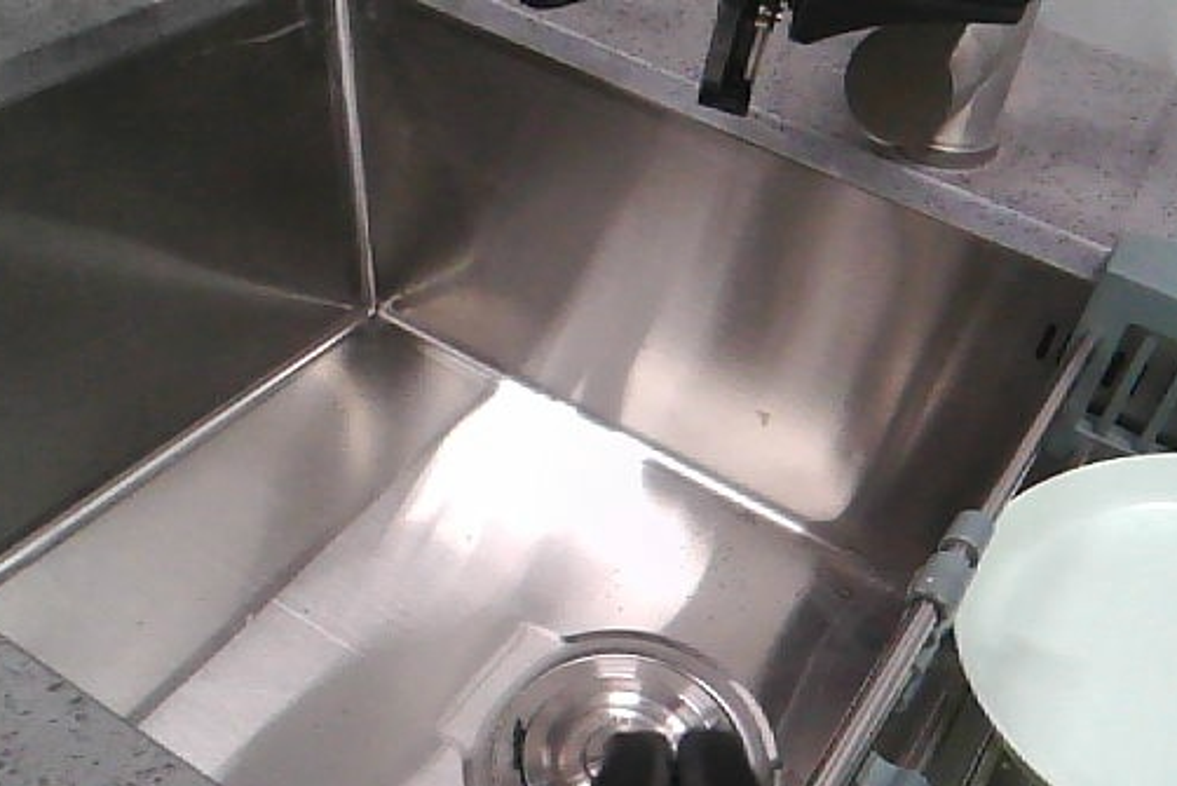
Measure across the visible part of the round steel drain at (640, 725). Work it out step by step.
Actual span: about 12.9 cm
Opposite edges: (468, 780), (746, 693)
Span in pixels = sqrt((746 - 468)^2 + (780 - 693)^2) = 291 px
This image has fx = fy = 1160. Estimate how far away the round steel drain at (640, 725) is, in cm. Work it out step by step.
Depth = focal length * actual span / span in pixels = 1160 * 12.9 / 291 = 51.4 cm
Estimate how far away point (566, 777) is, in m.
0.500
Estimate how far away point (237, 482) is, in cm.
58.0
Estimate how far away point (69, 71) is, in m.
0.455
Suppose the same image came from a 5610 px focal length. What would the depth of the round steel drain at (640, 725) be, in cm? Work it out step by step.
Depth = focal length * actual span / span in pixels = 5610 * 12.9 / 291 = 248.7 cm
